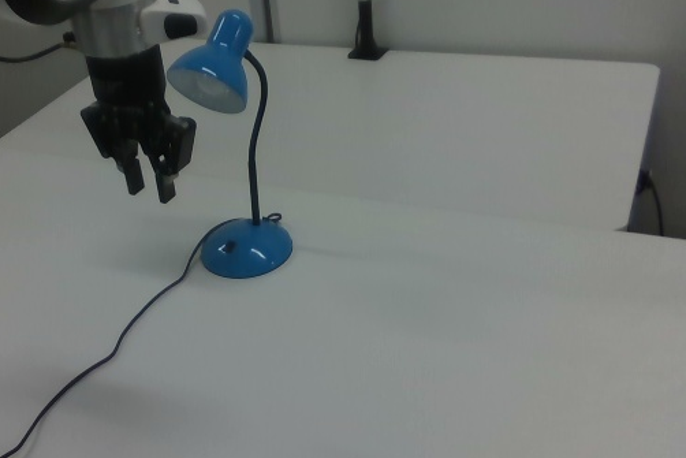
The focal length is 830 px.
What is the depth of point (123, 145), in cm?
88.8
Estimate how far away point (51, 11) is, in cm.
69.7
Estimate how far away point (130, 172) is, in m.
0.916
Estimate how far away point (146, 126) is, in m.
0.855
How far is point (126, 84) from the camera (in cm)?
81.2
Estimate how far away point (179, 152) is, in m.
0.849
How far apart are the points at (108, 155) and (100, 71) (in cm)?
12.5
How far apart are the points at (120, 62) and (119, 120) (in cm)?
7.3
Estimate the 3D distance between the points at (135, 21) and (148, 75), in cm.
6.0
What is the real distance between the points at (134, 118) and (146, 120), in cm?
1.6
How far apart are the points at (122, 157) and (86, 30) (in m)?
0.164
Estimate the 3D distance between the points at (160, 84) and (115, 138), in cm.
8.7
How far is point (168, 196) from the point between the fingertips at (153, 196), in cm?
3.1
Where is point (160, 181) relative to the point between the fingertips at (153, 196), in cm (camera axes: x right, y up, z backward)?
1.2, 1.5, 3.7
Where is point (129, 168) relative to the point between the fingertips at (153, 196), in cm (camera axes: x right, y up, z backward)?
-2.5, 3.0, 1.4
